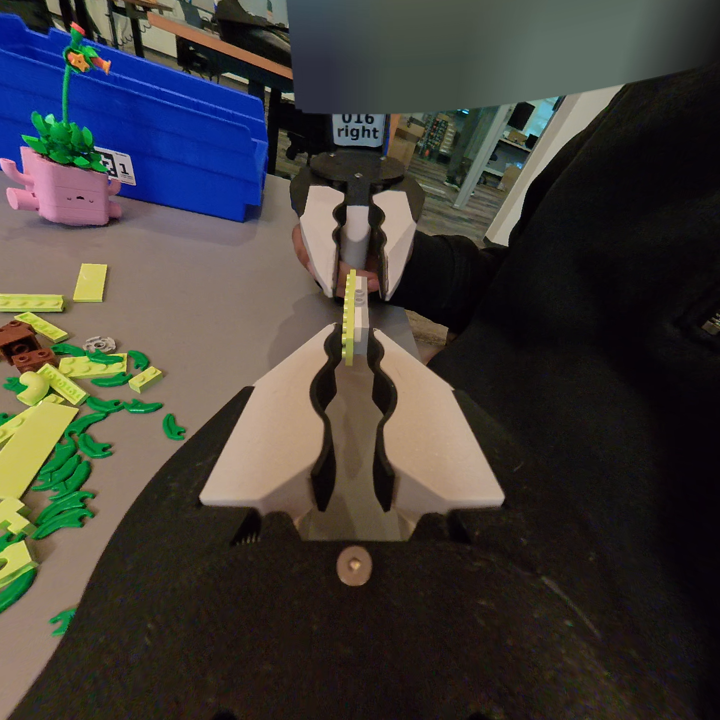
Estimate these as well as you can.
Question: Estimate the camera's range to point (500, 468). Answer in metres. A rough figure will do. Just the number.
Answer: 0.07

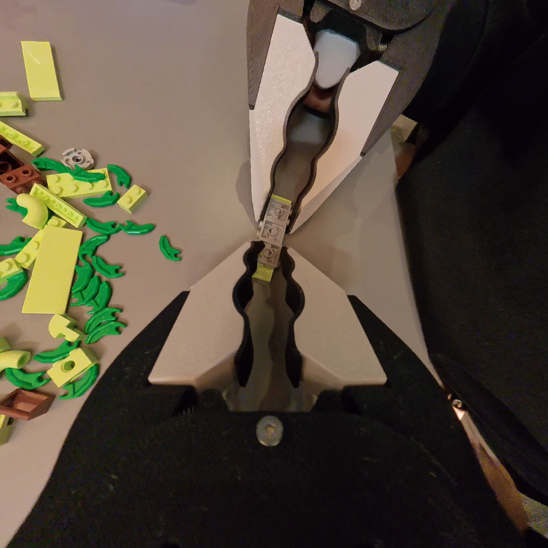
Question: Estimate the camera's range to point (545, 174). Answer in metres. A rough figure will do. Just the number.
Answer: 0.15

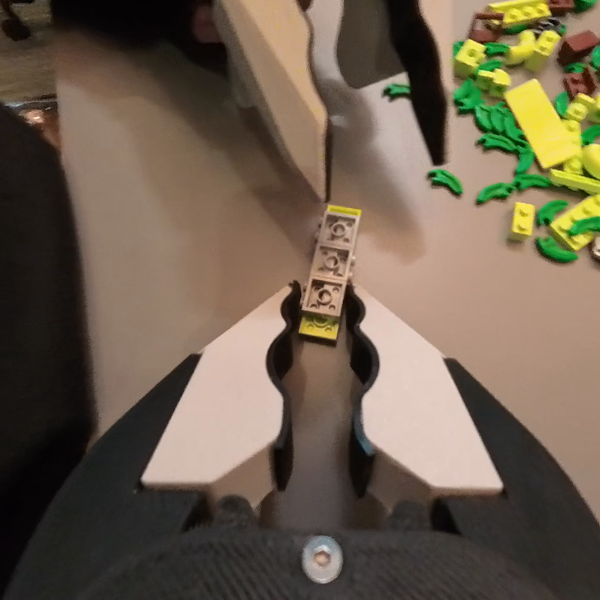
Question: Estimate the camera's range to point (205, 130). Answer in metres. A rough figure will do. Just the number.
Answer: 0.19

